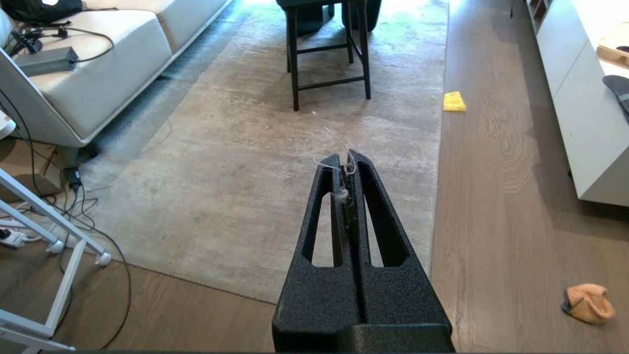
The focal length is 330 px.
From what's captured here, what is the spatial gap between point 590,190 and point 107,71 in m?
2.028

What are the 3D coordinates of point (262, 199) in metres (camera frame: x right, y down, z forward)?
(-0.225, 0.100, 1.400)

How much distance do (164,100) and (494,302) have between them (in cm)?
190.1

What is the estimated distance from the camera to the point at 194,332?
1073 mm

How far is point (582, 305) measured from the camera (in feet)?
3.258

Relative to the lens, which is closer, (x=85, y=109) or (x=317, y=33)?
(x=85, y=109)

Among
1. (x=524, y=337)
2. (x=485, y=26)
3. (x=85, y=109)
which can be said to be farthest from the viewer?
(x=485, y=26)

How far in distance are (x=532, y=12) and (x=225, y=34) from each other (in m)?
2.024

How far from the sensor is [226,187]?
145.6 cm

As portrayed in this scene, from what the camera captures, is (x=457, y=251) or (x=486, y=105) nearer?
(x=457, y=251)

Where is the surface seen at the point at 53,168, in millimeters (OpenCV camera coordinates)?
(-1197, -36, 1487)

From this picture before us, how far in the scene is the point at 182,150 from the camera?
1628 mm

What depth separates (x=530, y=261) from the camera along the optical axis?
113.7 centimetres

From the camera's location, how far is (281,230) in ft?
4.256

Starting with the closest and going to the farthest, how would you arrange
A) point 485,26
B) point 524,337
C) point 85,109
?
1. point 524,337
2. point 85,109
3. point 485,26

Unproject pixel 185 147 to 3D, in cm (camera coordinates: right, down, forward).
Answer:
(-64.8, -14.4, 164.2)

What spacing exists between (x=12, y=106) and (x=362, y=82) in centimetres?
162.5

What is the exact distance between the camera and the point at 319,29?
2.280 meters

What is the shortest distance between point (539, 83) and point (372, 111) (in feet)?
3.097

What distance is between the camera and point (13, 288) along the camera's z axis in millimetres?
1230

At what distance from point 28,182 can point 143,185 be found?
1.576 feet

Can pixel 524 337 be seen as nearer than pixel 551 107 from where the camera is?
Yes

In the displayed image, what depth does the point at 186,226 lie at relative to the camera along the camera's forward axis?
134.0 cm
